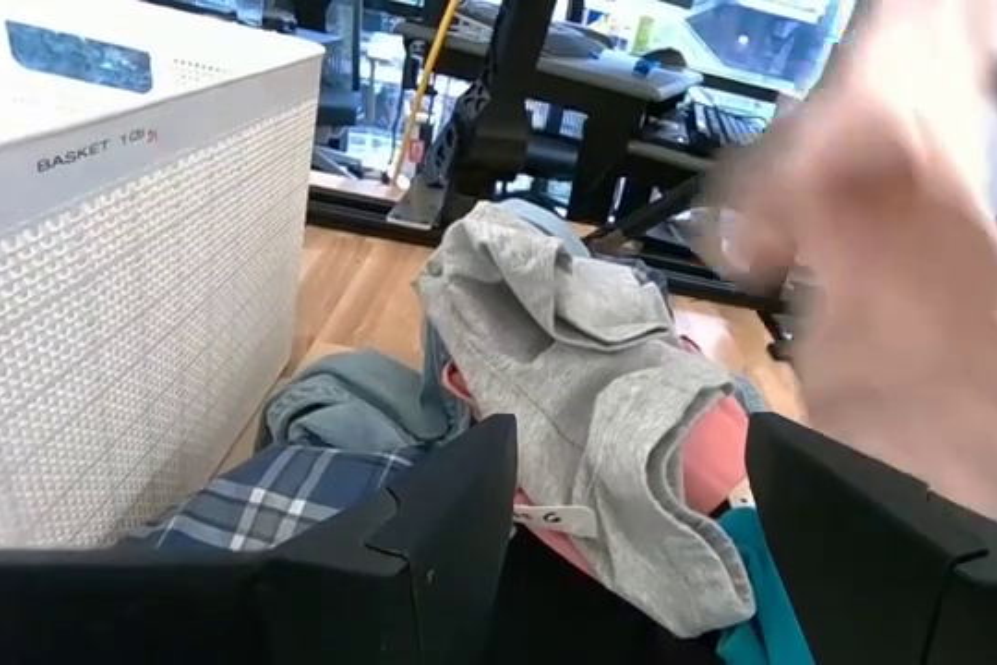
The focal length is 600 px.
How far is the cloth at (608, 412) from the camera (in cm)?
23.7
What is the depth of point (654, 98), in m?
1.033
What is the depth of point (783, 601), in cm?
21.3
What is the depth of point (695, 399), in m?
0.256
